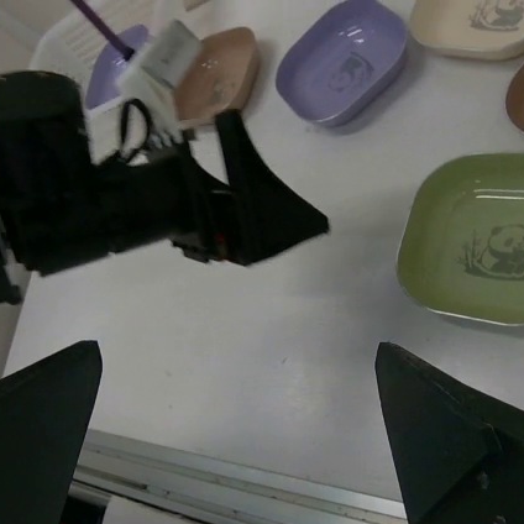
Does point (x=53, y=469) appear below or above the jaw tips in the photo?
Below.
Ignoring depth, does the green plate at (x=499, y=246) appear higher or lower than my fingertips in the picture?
Higher.
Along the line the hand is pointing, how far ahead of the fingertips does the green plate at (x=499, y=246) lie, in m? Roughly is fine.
0.21m.
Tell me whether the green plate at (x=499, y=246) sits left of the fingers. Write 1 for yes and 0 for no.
0
